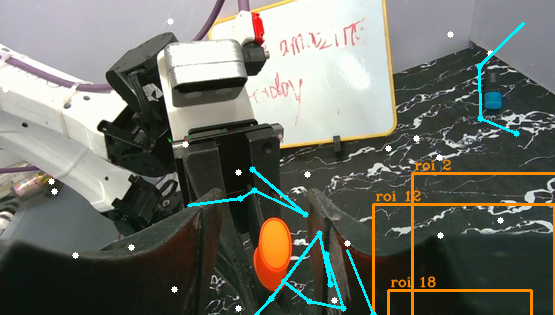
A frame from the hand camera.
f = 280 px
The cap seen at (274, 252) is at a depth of 5.2 inches.
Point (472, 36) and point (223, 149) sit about 30.1 inches from each other.
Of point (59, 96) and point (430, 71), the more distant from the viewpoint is point (430, 71).
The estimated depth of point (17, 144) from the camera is 14.1 inches.
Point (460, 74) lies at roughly 24.2 inches from the camera.
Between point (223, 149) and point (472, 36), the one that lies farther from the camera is point (472, 36).
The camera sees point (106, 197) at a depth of 16.8 inches.
